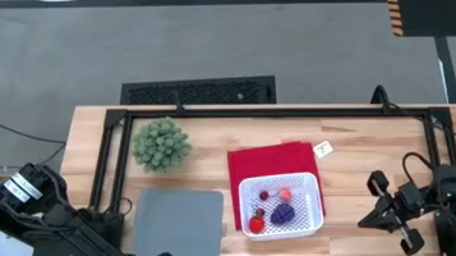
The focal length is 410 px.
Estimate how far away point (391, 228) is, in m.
0.867
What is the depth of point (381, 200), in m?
0.863
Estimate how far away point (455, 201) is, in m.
0.844
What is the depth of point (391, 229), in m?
0.869
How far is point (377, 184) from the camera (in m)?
0.903
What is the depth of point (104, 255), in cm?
69.8
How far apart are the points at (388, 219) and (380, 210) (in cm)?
2.8
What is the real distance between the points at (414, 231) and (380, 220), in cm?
7.1
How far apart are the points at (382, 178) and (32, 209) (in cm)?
67.5
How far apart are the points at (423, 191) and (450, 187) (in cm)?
8.1
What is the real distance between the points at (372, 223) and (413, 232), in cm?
8.2
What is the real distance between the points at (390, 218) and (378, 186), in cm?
8.6
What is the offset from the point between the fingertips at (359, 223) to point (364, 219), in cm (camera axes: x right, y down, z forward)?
1.0, -0.8, -0.2
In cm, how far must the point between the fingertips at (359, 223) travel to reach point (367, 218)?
1.9
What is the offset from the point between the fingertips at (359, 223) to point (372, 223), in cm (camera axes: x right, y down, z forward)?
2.5, -0.1, -0.8
